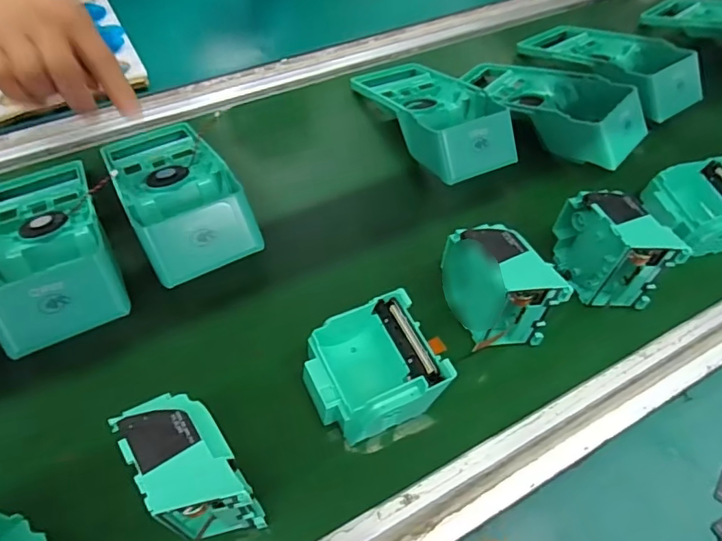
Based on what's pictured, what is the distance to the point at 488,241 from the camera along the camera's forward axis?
33.0 cm

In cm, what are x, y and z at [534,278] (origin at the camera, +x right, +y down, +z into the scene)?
(10.8, 0.5, 31.7)

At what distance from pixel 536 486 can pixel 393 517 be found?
88 mm

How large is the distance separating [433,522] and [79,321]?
25.7cm

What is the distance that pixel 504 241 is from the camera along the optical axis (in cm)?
33.2

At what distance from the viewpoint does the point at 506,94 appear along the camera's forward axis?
517 millimetres

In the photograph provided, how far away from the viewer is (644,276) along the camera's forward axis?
0.365 m

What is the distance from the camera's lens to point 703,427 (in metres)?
0.331

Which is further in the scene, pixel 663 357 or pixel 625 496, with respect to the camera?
pixel 663 357

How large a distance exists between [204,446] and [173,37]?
680 mm

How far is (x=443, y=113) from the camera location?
49.9cm

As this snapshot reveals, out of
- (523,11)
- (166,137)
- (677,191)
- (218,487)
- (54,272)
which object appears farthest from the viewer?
(523,11)

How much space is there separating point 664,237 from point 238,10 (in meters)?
0.686

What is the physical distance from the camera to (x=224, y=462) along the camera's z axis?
24.7 cm

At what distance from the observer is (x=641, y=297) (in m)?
0.380

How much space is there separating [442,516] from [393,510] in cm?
2.8

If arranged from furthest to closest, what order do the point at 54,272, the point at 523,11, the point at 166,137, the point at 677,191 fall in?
the point at 523,11 > the point at 166,137 > the point at 677,191 > the point at 54,272

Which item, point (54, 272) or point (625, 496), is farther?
point (54, 272)

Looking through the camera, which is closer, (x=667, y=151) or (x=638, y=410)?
(x=638, y=410)

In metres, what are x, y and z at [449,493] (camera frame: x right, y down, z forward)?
(0.053, 0.134, 0.306)

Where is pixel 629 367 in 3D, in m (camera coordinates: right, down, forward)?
(0.188, 0.068, 0.356)

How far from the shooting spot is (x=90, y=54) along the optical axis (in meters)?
0.379

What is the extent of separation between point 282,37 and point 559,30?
1.362ft
